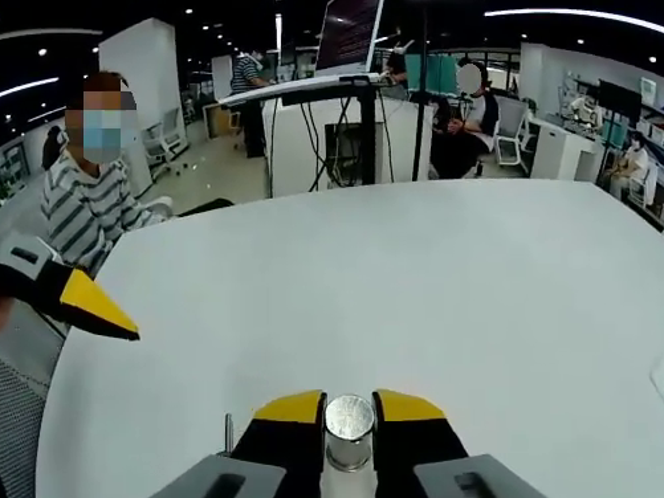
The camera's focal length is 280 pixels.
Query: Depth check: which is nearer the camera, pixel x=259, y=374 or pixel x=396, y=164?
[1] pixel x=259, y=374
[2] pixel x=396, y=164
Result: 1
Query: How far does pixel x=237, y=433 lie from the point of view of this shot?
[1] 8 cm
[2] 14 cm
[3] 4 cm
Result: 2
Query: Find the depth of pixel x=485, y=82.
[1] 94 cm
[2] 500 cm
[3] 286 cm
[4] 164 cm
Result: 4
Query: Does pixel x=269, y=265 appear closer to the camera than pixel x=100, y=241 in this picture?
[1] Yes
[2] No
Result: 1
